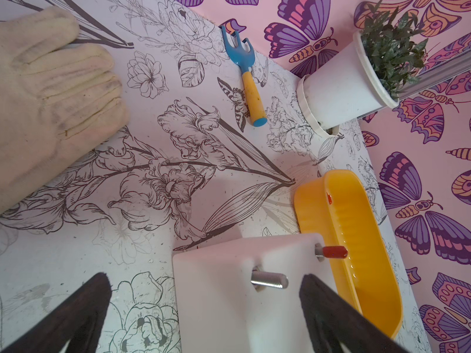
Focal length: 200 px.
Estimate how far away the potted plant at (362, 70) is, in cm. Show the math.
True span ≈ 15.2 cm
Opposite edges: (340, 51), (397, 101)
Apparent span = √((397 - 340)² + (101 - 51)²) = 76 px
Depth = focal length · true span / apparent span = 200 · 15.2 / 76 = 40.0 cm
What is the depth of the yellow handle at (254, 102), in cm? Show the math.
True span ≈ 10.6 cm
Opposite edges: (247, 71), (260, 126)
Apparent span = √((260 - 247)² + (126 - 71)²) = 57 px
Depth = focal length · true span / apparent span = 200 · 10.6 / 57 = 37.2 cm
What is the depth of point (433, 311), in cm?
55.8
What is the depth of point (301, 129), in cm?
45.7
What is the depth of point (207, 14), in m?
0.388
